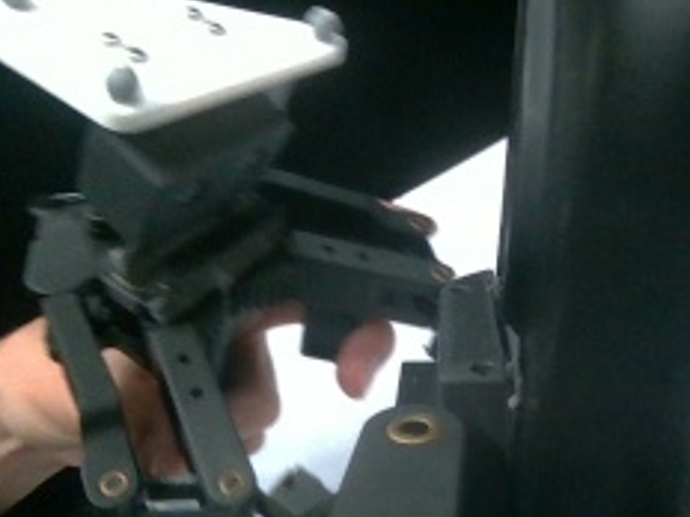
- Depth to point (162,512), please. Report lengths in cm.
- approximately 13.5 cm
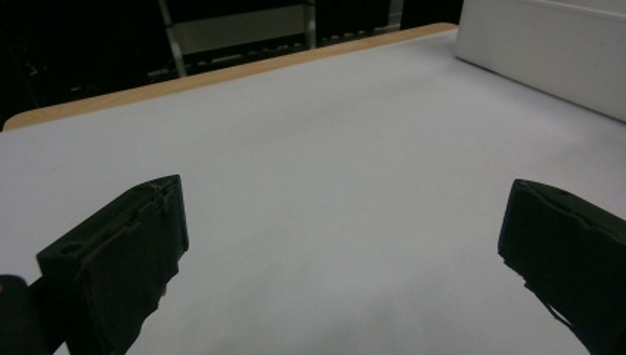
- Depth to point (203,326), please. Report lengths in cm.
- approximately 17.4 cm
